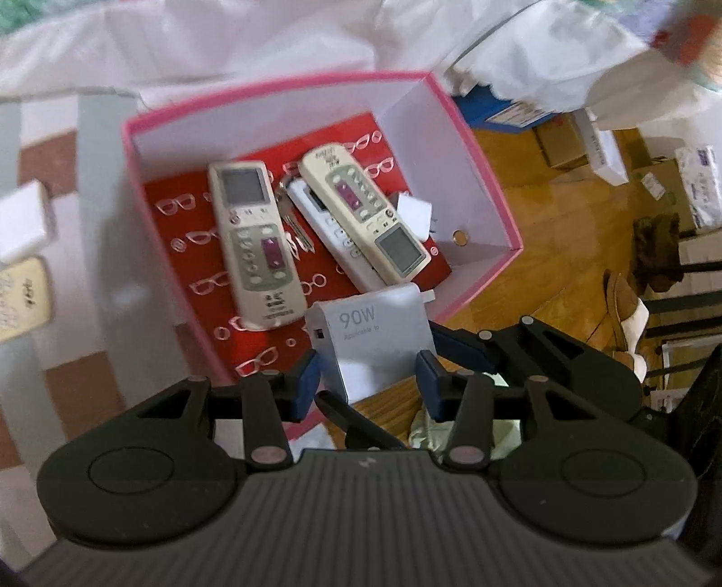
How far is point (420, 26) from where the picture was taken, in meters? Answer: About 0.280 m.
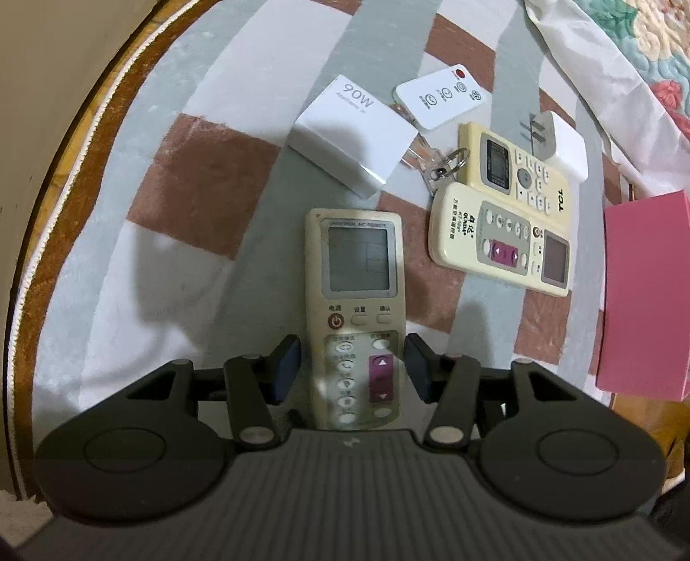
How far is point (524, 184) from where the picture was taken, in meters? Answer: About 0.204 m.
